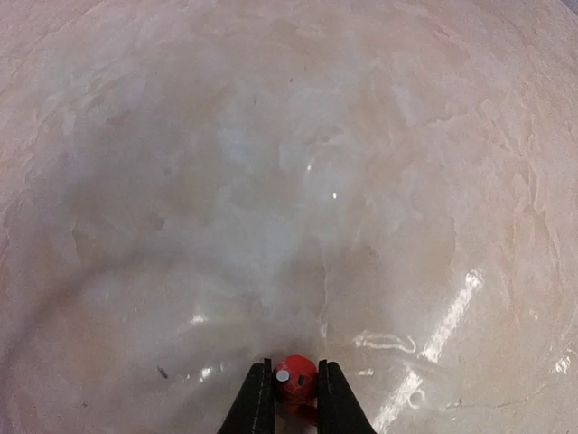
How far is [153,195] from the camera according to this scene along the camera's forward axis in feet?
0.374

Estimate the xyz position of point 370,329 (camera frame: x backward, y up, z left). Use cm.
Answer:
(-10.7, -4.0, -2.9)

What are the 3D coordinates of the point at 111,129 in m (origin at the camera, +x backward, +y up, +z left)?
(-0.121, 0.038, 0.078)

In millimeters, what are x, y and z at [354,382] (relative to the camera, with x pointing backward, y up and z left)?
(-101, -58, -23)

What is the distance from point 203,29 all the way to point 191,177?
0.284 ft

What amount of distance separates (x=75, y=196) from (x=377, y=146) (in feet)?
0.422

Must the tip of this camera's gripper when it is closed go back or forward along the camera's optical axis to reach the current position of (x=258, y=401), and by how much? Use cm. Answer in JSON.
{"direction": "back", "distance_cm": 2.4}

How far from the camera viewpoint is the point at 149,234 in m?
0.109

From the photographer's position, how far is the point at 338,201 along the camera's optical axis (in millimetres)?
121

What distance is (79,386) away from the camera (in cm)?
8.9

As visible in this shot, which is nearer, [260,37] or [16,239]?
[16,239]

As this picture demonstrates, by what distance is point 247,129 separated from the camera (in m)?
0.126

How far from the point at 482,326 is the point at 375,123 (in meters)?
0.099

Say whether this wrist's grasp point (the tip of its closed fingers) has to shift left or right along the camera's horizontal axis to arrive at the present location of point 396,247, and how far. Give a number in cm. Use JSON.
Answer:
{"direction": "right", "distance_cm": 4.0}

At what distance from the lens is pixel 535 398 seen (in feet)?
0.336

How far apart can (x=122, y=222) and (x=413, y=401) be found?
12.9 cm

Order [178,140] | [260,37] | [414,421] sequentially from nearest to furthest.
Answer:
[414,421] < [178,140] < [260,37]

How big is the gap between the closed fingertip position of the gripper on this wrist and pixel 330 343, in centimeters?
1.8

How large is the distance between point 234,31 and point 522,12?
0.271 m

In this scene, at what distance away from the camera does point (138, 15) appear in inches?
5.65

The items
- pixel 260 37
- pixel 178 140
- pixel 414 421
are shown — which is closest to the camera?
pixel 414 421

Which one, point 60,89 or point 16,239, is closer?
point 16,239

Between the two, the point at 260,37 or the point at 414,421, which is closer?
the point at 414,421

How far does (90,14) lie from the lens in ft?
0.468

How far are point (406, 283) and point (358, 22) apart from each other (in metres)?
0.142

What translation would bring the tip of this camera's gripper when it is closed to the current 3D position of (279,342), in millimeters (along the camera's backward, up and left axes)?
(-9, 8, 5)

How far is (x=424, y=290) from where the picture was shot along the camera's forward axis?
11.3 cm
